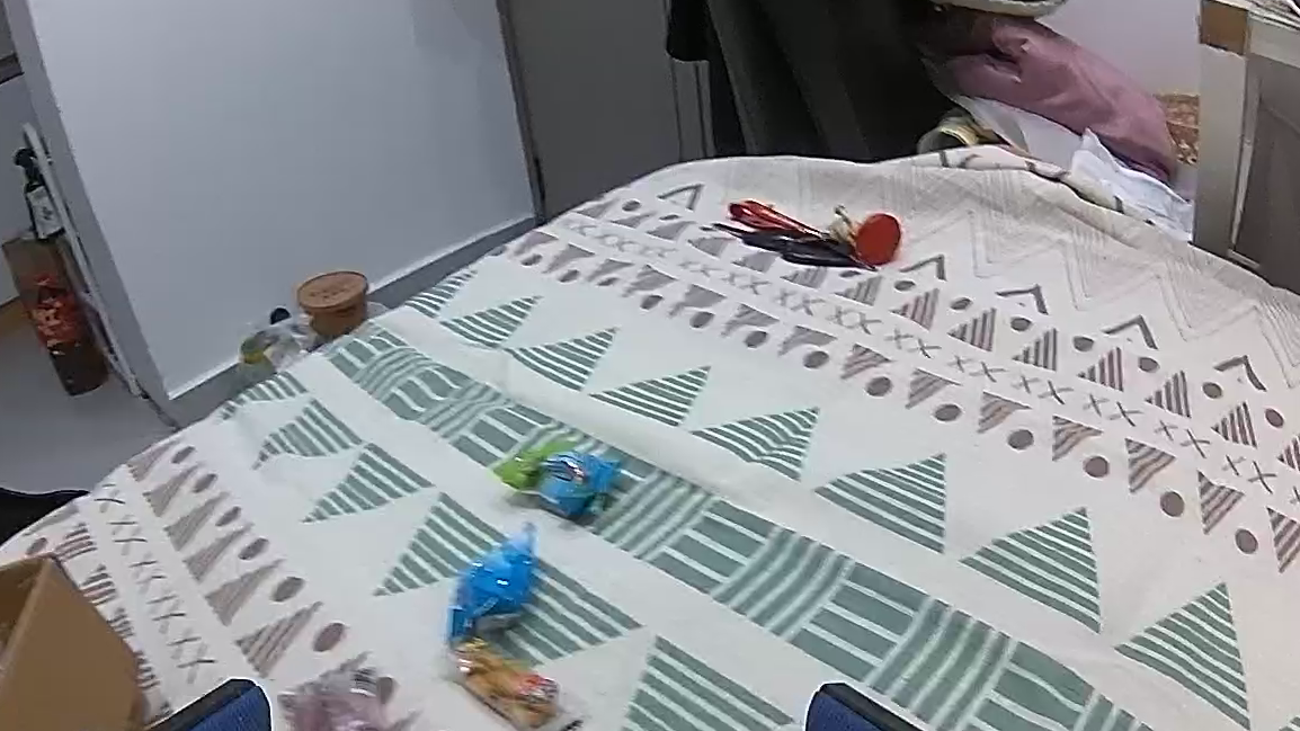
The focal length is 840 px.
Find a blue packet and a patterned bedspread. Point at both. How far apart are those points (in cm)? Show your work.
Blue packet: at (496, 588), depth ~ 36.4 cm
Patterned bedspread: at (1052, 481), depth ~ 36.7 cm
Difference across the image ~ 28.1 cm
Depth difference = 36.7 - 36.4 = 0.3 cm
Total distance = sqrt(difference across the image**2 + depth difference**2) = sqrt(28.1**2 + 0.3**2) = 28.1 cm
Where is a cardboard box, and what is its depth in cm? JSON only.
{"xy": [70, 669], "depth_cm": 31.7}
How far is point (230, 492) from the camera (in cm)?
50.7
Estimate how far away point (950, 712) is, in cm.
28.6
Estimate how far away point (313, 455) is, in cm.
53.4
